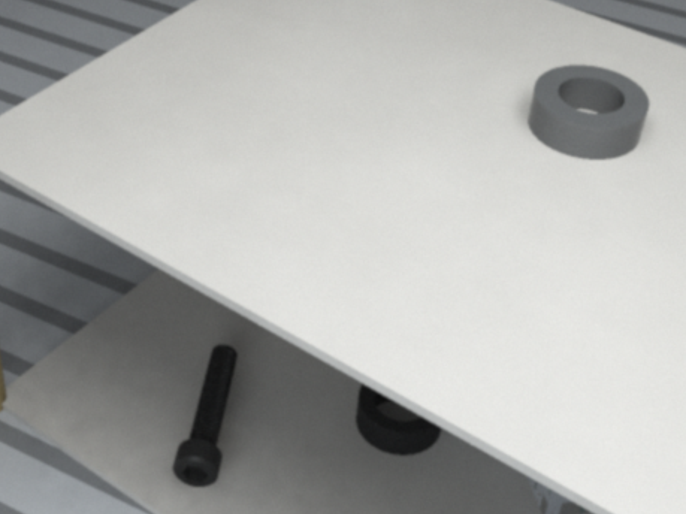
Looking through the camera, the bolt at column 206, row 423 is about 66 centimetres away.
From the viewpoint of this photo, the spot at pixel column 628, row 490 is 44 centimetres away.
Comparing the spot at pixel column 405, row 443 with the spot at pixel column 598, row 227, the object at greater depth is the spot at pixel column 405, row 443.
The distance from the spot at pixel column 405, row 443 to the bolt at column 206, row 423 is 11 centimetres.
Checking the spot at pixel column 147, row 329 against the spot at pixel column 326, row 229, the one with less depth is the spot at pixel column 326, row 229.
